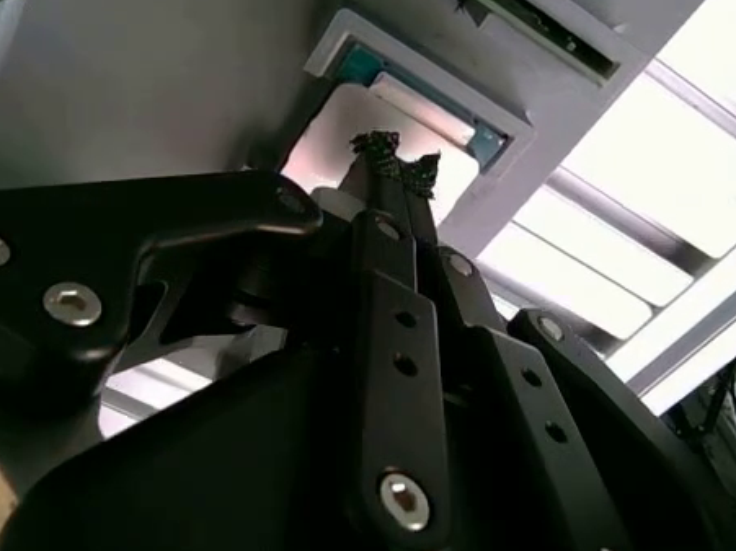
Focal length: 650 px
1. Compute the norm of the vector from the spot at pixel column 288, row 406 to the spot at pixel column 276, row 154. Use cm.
11.1 centimetres
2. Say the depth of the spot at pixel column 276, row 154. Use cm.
17.6 centimetres
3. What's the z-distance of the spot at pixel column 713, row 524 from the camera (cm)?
8.9 centimetres
